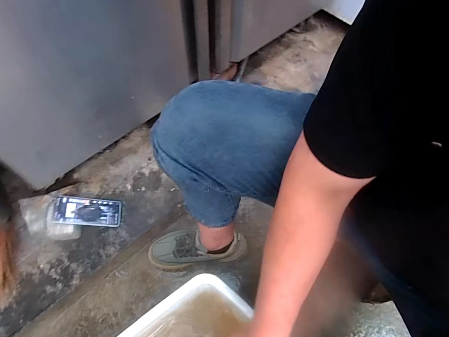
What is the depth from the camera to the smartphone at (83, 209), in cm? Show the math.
Opposite edges: (52, 208), (121, 215)
True span across the line of sight: about 19.3 cm
Span in the image = sqrt((121 - 52)^2 + (215 - 208)^2) = 69 px
Focal length: about 270 px
Distance = focal length * true span / span in the image = 270 * 19.3 / 69 = 75.5 cm
